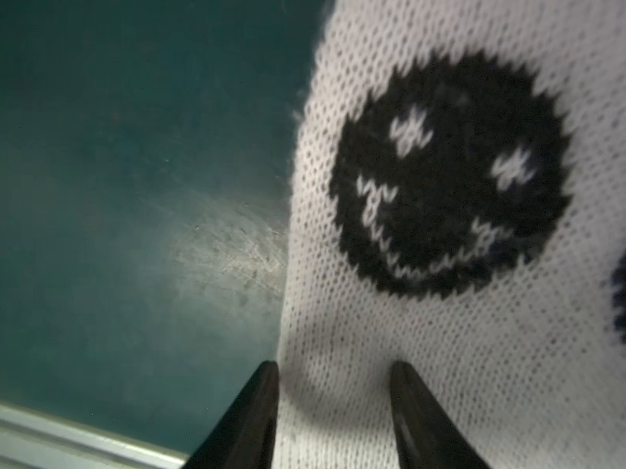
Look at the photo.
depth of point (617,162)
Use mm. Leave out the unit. 69
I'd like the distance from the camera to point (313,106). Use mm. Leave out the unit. 81
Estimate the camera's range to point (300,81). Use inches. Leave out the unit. 3.2
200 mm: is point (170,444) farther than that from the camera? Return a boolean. False
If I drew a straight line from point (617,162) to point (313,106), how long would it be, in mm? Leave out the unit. 86
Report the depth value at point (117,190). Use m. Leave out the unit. 0.100
